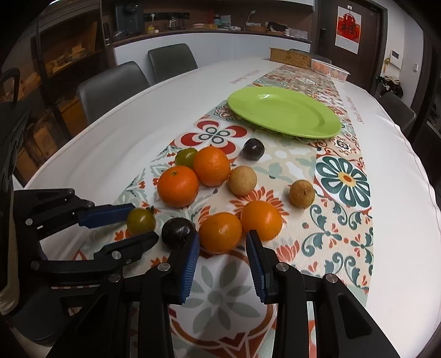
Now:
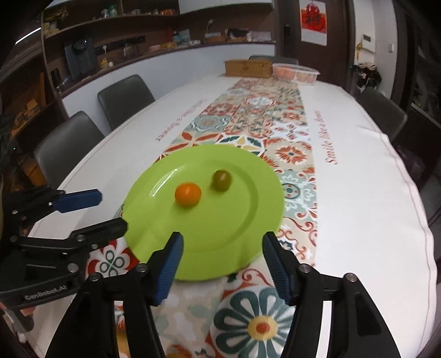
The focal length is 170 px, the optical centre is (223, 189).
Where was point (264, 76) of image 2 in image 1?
[303, 67]
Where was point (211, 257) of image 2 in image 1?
[306, 132]
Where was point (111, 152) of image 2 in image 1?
[184, 85]
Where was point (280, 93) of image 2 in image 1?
[319, 80]
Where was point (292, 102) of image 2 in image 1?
[329, 87]
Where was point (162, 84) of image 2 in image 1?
[204, 58]
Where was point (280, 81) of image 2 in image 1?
[317, 73]
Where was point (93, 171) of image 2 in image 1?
[167, 93]
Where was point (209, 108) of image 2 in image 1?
[267, 75]
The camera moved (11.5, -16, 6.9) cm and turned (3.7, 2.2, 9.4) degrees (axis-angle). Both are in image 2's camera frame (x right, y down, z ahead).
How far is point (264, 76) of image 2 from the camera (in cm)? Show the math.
In image 1: (303, 67)
Lens distortion: too large to triangulate
Depth ≈ 74.2 cm
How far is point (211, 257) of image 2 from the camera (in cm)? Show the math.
In image 1: (306, 132)
Lens distortion: too large to triangulate
Depth ≈ 16.5 cm
